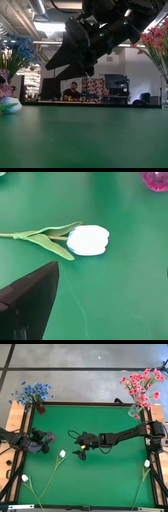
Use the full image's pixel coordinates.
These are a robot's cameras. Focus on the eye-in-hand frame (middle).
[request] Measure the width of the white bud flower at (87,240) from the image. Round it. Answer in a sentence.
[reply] The span of the white bud flower at (87,240) from edge to edge is 5 cm.
